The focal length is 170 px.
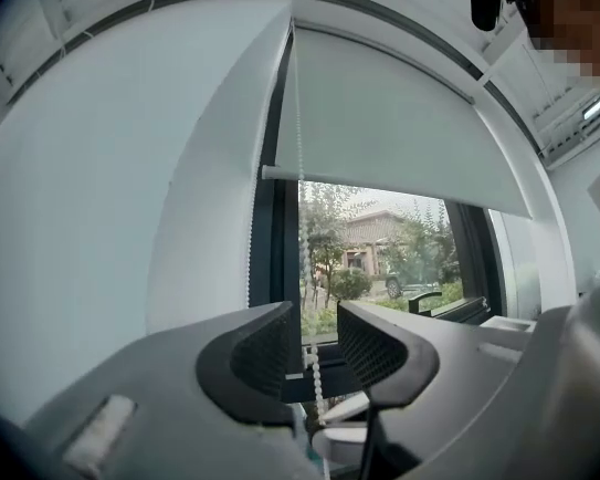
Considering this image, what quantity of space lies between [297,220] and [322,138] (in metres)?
0.169

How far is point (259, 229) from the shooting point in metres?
0.281

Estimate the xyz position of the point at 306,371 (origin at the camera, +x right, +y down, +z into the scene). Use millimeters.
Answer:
(10, 249, 276)

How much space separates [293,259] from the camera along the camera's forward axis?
12.62 inches

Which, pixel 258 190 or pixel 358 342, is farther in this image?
pixel 258 190

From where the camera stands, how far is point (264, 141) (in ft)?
1.065

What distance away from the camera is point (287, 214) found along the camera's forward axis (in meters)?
0.337

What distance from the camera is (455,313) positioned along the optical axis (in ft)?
1.185

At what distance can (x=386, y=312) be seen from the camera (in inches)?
3.43

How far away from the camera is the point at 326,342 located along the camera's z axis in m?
0.311

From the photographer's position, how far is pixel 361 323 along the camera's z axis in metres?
0.085

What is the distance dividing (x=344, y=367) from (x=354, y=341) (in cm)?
27.7

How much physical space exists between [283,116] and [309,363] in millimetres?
494

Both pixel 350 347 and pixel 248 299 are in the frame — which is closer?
pixel 350 347

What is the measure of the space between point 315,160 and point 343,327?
0.258 metres

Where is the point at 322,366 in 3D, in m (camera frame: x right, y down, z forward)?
(0.039, 0.244, 0.281)

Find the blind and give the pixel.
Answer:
(398, 132)

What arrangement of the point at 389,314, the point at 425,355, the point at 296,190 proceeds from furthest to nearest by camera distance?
the point at 296,190 → the point at 389,314 → the point at 425,355
